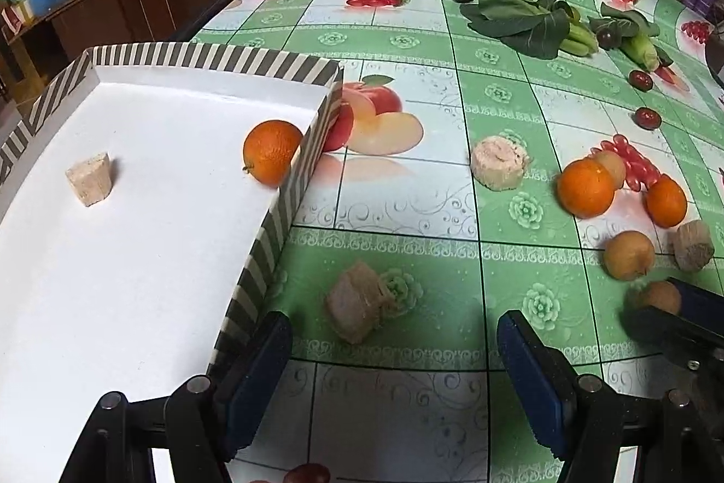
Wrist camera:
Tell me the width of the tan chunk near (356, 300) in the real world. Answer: 0.024 meters
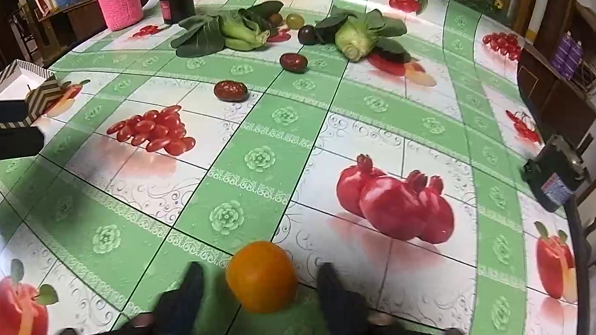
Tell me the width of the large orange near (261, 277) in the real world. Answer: 0.028 meters
